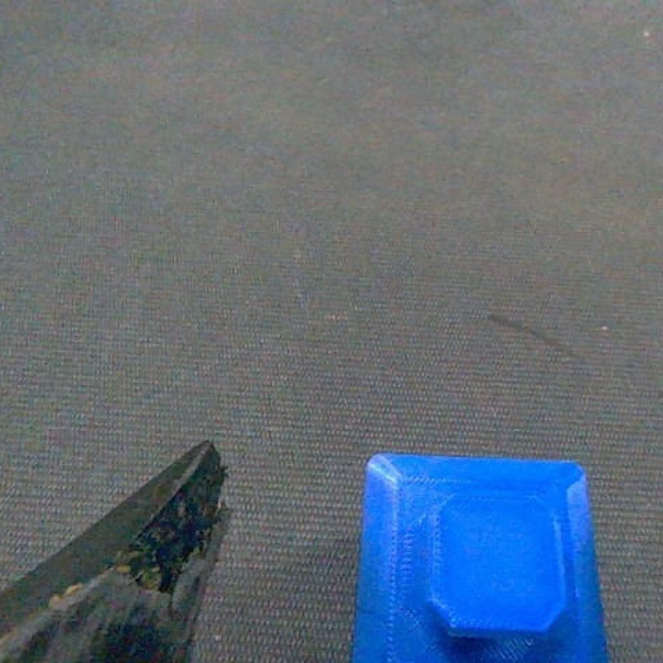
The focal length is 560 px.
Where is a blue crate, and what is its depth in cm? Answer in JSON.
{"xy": [478, 562], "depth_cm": 8.6}
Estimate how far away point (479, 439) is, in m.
0.183
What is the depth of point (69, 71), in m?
0.287
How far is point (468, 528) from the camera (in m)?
0.089
